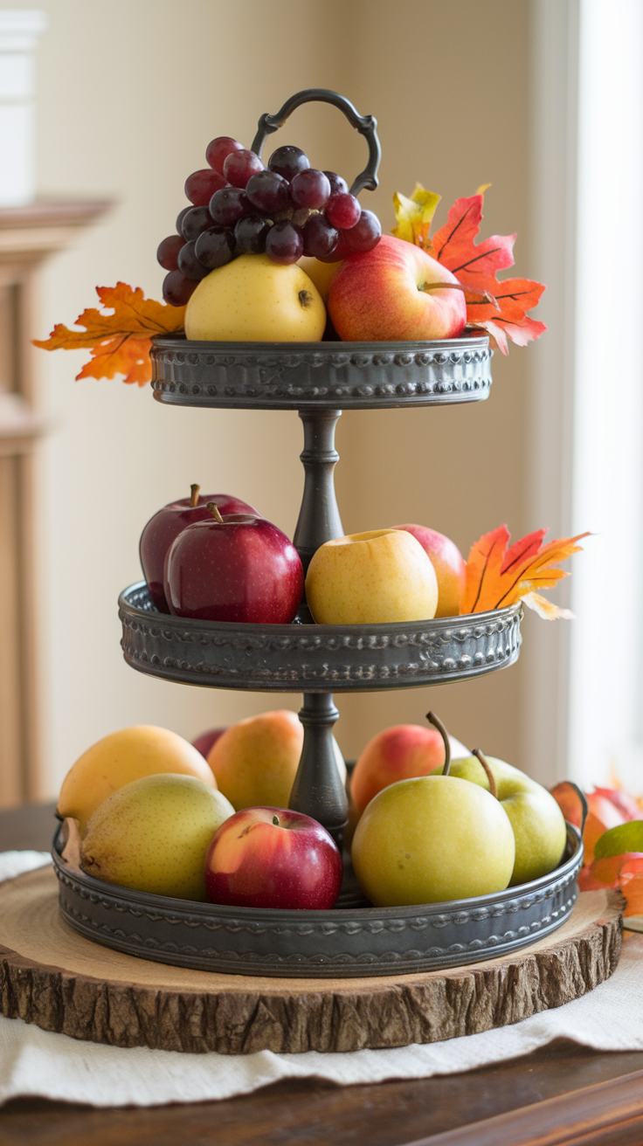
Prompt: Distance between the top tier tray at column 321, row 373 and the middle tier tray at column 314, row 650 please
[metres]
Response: I get 0.151 metres.

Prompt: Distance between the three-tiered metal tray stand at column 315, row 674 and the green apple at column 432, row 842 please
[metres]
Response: I get 0.124 metres.

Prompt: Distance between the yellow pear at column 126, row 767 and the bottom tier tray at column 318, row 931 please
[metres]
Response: I get 0.214 metres.

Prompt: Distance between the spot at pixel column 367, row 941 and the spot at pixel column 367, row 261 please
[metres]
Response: I get 0.378 metres.

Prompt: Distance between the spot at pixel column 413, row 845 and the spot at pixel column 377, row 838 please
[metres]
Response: I get 0.023 metres.

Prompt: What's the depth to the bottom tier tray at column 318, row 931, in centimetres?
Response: Approximately 100.8 centimetres.

